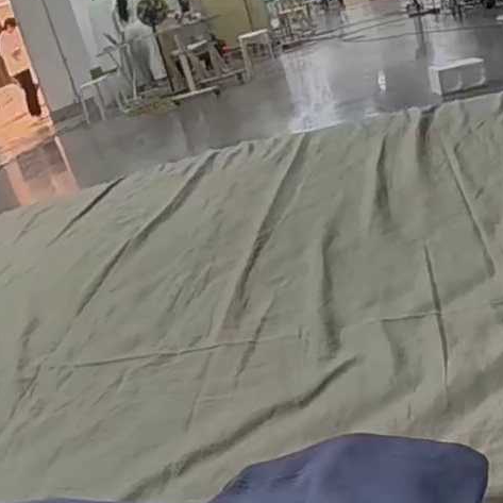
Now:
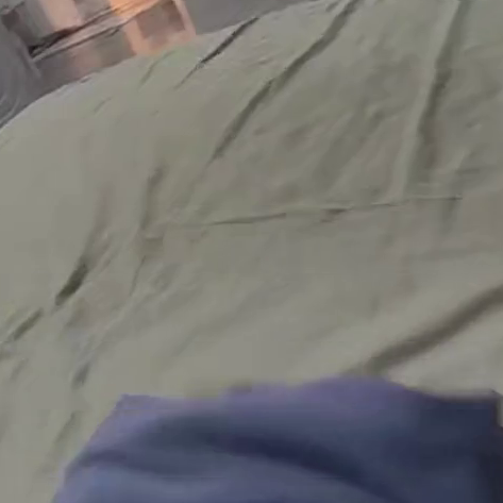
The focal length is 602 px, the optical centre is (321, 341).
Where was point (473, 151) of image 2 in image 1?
[274, 303]
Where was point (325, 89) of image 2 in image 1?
[170, 251]
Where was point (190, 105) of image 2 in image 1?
[61, 262]
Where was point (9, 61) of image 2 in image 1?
out of view
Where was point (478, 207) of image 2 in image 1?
[270, 348]
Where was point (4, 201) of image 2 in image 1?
out of view
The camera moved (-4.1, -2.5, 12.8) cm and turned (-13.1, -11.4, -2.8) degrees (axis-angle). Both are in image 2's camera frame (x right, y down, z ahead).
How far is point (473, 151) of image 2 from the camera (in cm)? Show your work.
In image 1: (274, 303)
Lens distortion: too large to triangulate
Depth ≈ 43.2 cm
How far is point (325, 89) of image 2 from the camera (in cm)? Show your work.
In image 1: (170, 251)
Lens distortion: too large to triangulate
Depth ≈ 62.0 cm
